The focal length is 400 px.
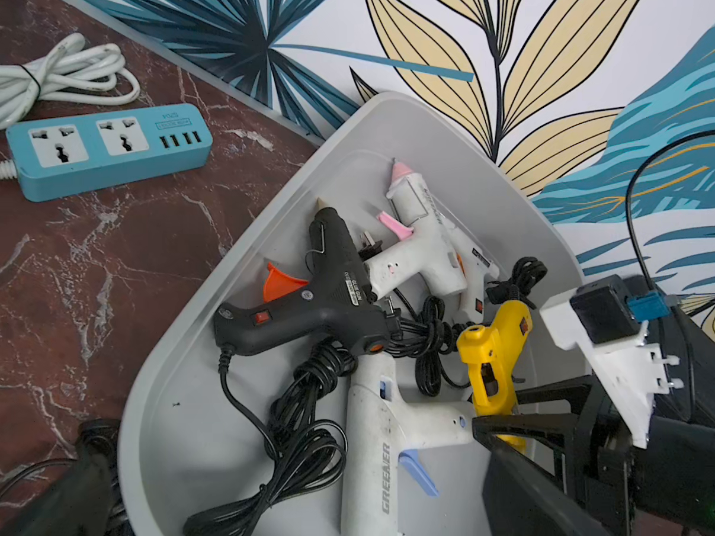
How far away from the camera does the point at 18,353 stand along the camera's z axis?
240mm

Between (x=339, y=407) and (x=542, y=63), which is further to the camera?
(x=542, y=63)

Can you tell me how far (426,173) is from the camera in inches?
20.18

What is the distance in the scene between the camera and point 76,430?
0.246m

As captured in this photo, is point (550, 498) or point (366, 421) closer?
point (550, 498)

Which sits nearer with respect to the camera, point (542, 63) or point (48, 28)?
point (48, 28)

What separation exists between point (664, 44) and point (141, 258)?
1.658 ft

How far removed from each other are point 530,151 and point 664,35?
149 mm

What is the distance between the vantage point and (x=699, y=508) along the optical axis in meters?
0.264

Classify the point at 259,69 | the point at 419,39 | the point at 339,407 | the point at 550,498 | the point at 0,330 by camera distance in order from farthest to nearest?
the point at 259,69, the point at 419,39, the point at 339,407, the point at 0,330, the point at 550,498

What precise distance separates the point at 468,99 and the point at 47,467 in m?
0.490

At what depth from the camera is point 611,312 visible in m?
0.266

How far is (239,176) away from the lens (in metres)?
0.395

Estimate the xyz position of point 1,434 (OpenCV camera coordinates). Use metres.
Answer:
(-0.224, 0.098, 0.223)

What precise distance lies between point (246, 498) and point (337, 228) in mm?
226

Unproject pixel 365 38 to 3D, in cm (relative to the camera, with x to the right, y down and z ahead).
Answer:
(0.5, -22.5, 41.0)

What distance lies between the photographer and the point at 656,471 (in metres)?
0.277

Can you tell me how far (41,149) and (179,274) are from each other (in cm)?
13.7

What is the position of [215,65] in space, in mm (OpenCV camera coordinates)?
(-169, -224, 438)

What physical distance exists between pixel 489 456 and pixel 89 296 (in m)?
0.396

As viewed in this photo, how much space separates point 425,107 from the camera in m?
0.461

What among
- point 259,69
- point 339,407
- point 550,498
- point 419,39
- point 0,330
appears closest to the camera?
point 550,498

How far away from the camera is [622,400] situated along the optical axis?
27.2 centimetres
